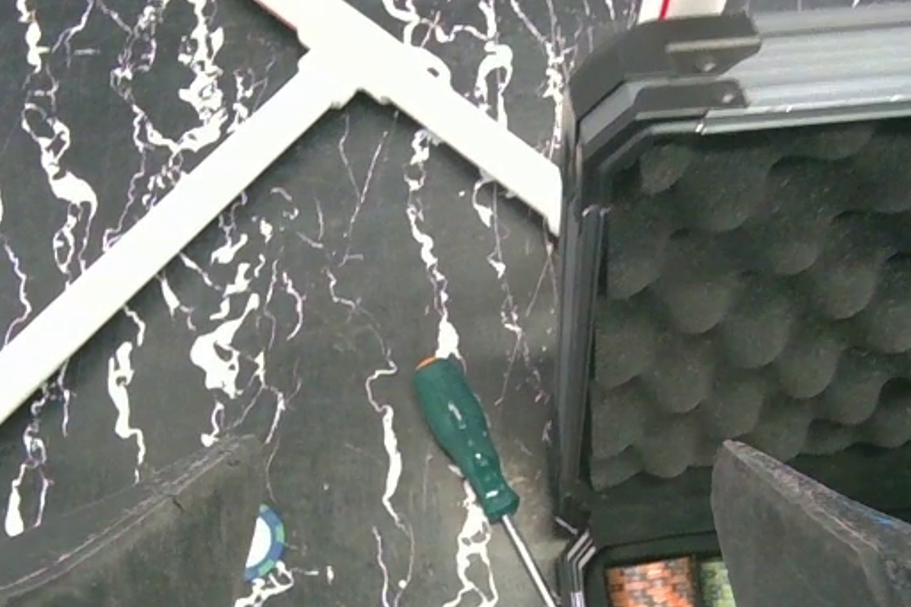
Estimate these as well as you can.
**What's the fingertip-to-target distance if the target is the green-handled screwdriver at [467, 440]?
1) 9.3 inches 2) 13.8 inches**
1

